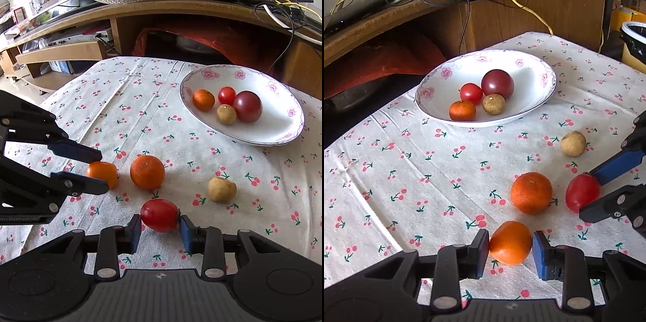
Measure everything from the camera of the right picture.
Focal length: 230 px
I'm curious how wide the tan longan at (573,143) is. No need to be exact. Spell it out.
twenty-six millimetres

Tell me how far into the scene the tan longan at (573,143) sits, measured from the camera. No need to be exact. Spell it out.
two hundred eight millimetres

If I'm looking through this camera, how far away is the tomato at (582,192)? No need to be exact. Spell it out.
one hundred seventy-four millimetres

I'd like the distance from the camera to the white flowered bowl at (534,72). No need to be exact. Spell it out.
two hundred eighty-six millimetres

